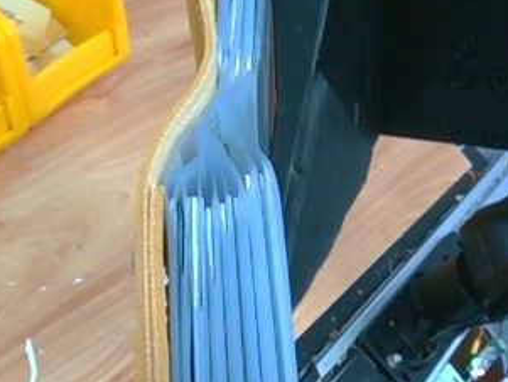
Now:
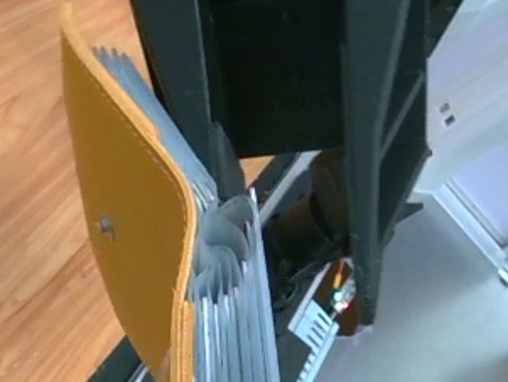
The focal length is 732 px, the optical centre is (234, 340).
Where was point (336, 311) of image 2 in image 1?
[472, 378]
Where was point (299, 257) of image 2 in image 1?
[439, 319]
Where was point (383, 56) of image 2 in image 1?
moved
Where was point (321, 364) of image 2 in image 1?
out of view
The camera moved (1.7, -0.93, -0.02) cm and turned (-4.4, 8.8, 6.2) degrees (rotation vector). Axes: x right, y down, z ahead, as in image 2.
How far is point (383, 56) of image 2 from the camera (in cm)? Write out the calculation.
Match in image 1: it moved, so can't triangulate
Estimated depth ≈ 16.5 cm
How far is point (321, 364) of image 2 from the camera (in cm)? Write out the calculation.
Match in image 1: out of view, so can't triangulate
Estimated depth ≈ 67.1 cm
